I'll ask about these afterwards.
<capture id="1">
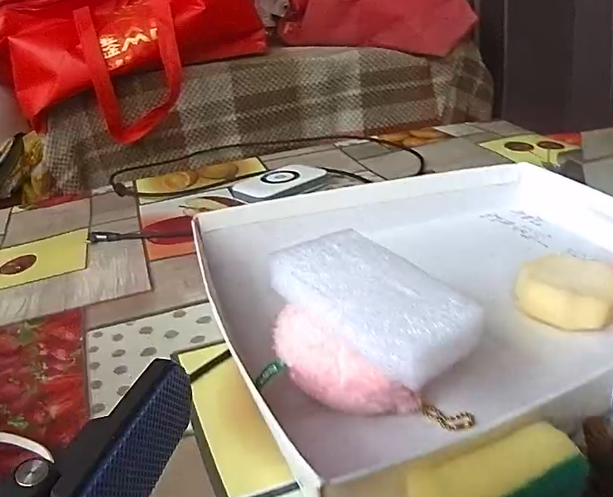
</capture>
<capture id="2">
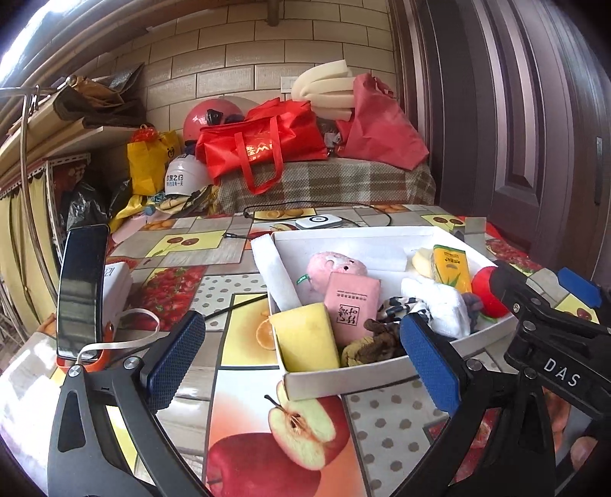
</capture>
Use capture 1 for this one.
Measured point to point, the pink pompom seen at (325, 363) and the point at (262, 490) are six centimetres apart.
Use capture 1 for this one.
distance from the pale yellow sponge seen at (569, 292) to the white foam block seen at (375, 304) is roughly thirteen centimetres
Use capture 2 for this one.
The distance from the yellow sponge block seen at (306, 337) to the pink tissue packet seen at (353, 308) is five centimetres.
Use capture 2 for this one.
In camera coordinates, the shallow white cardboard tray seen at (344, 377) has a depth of fourteen centimetres.
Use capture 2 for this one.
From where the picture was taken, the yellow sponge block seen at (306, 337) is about sixteen centimetres away.
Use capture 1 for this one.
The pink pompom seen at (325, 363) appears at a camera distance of twenty-one centimetres.
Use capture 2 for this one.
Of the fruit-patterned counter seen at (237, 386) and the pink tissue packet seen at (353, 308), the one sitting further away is the pink tissue packet.
